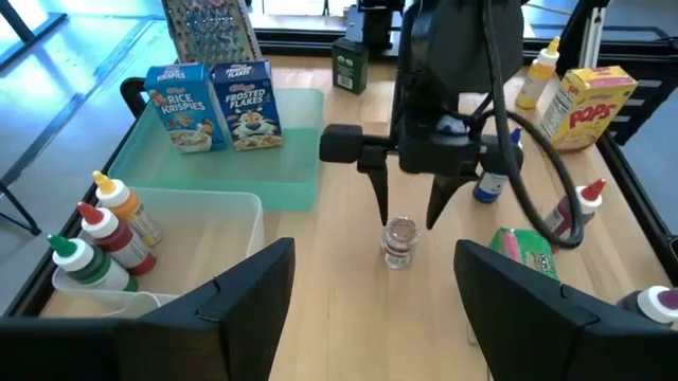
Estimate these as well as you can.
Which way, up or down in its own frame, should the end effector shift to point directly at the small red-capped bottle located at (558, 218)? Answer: Down.
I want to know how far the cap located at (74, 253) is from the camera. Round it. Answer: About 31 cm.
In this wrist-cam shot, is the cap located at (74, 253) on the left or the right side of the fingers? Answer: Left.
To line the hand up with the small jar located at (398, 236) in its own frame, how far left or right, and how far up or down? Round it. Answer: 5 cm right, 11 cm down.
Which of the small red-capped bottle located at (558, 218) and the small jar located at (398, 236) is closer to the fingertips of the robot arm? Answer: The small jar.
